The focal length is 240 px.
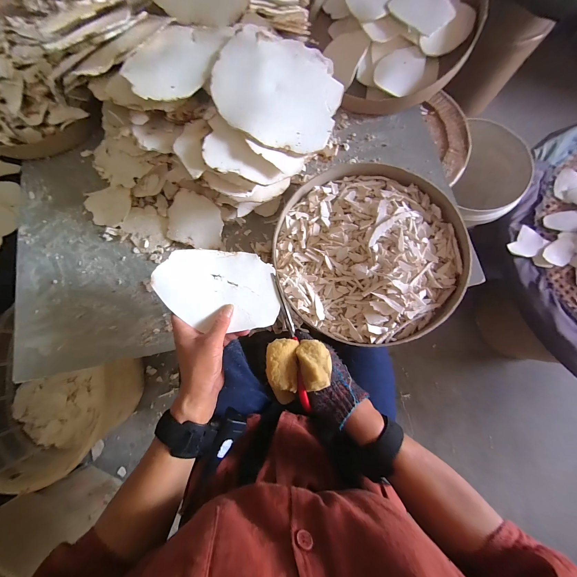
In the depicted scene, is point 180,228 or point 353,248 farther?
point 180,228

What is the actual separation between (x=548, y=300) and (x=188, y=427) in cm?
81.9

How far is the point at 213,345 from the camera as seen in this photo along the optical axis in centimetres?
29.6

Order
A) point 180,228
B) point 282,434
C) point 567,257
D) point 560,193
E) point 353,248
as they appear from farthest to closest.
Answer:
point 560,193 > point 567,257 > point 180,228 > point 353,248 > point 282,434

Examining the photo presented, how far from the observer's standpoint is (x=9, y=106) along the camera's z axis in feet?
1.447

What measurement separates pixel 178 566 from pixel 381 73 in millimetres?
680

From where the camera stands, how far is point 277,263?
41.9 centimetres

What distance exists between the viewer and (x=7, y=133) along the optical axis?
1.512 feet

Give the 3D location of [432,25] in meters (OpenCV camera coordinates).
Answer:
(0.247, -0.453, 0.420)

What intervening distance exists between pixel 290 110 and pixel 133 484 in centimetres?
49.3

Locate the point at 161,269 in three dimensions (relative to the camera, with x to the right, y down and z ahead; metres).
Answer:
(-0.170, -0.026, 0.326)

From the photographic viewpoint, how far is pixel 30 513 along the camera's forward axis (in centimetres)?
72.9

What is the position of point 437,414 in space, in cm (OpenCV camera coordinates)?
(50.9, 43.0, 83.5)

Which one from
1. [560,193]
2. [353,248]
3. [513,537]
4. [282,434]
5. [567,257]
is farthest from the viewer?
[560,193]

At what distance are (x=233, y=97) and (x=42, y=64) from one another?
1.292 feet

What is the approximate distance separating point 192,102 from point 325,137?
8.20 inches

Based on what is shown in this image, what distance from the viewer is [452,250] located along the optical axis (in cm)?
39.6

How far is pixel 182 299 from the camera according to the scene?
1.074 feet

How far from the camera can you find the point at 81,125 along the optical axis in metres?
0.491

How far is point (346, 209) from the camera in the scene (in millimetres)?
428

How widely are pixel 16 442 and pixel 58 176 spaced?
860 millimetres

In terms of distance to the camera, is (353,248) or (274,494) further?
(353,248)
